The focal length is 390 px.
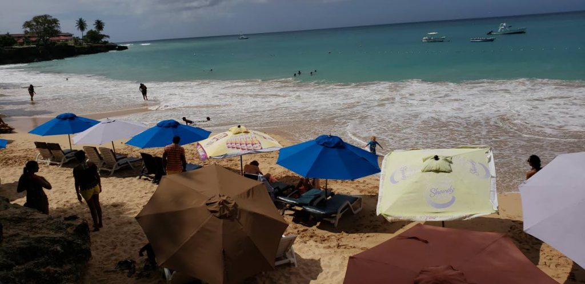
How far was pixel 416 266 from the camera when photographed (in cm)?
345

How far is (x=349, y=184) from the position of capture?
10250mm

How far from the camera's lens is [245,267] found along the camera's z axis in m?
4.62

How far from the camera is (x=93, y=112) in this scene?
72.8ft

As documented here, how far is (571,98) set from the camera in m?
20.6

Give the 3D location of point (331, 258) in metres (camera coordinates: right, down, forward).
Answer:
(0.66, 1.96, 6.63)

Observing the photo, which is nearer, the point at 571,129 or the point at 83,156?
the point at 83,156

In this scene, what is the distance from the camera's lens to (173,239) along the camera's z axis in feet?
15.7

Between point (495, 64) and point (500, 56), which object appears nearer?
point (495, 64)

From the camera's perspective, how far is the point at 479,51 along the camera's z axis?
5531cm

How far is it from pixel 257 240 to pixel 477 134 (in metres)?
12.4

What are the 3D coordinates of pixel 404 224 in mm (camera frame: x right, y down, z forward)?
(2231, 1655, 7875)

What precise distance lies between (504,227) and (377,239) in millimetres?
2495

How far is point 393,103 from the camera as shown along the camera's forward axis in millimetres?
21438

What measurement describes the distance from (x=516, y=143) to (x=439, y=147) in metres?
2.75

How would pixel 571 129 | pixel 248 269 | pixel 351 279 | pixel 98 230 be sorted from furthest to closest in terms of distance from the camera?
pixel 571 129, pixel 98 230, pixel 248 269, pixel 351 279

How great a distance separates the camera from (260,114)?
19922 millimetres

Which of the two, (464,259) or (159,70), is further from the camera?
(159,70)

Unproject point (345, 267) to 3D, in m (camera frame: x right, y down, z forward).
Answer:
(0.85, 2.01, 6.31)

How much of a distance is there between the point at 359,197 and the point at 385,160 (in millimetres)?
1898

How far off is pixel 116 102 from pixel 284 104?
37.8ft

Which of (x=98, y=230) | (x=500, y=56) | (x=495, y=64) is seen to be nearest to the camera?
(x=98, y=230)

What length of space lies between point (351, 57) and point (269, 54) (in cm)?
2326
